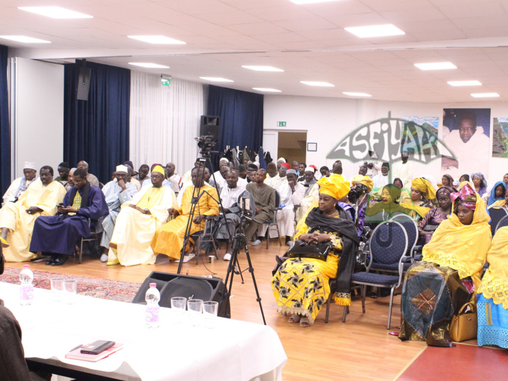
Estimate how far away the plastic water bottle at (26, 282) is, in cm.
275.8
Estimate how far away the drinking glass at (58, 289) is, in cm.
282.0
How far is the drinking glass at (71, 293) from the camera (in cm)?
279.9
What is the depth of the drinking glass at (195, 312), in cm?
246.5
